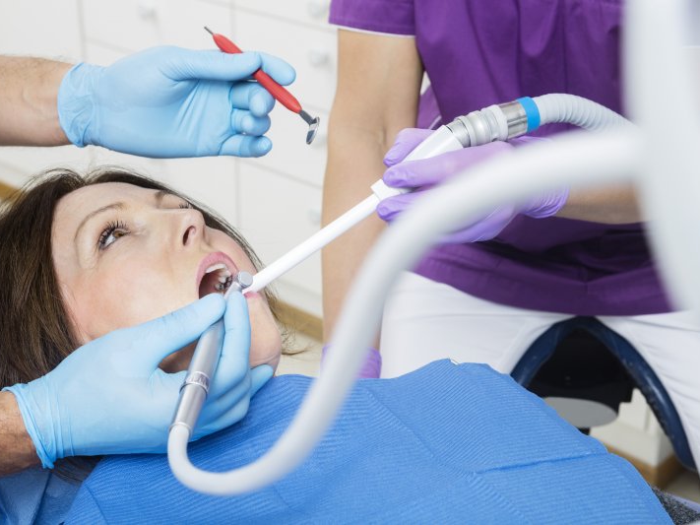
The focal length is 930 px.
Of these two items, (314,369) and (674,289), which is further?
(314,369)

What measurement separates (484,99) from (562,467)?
720mm

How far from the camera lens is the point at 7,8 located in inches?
130

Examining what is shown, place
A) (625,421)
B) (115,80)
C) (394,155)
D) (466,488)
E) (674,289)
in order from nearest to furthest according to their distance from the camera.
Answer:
(674,289), (466,488), (394,155), (115,80), (625,421)

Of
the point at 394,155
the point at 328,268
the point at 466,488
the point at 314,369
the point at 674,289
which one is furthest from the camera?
the point at 314,369

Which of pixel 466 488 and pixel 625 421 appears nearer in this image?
pixel 466 488

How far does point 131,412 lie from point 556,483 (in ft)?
1.52

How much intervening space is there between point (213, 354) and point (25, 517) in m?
0.34

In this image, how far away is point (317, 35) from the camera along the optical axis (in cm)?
243

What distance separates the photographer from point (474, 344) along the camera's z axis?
1571 millimetres

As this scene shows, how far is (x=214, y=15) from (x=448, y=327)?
1.44 m

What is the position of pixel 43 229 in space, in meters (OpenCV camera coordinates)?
(-0.41, -0.04, 1.24)

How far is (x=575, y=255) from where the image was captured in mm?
1610

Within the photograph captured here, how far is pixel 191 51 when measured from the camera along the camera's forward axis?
1358 millimetres

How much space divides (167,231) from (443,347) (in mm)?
568

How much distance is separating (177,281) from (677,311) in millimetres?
848

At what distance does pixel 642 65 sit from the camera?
0.36 meters

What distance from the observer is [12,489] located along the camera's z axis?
1093mm

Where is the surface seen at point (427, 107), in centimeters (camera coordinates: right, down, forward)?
(15, -29, 175)

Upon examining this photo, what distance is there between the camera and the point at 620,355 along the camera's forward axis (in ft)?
5.18

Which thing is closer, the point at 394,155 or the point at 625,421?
the point at 394,155

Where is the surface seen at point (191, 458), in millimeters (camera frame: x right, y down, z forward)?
(-183, 226, 1068)

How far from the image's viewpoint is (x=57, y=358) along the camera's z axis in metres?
1.15
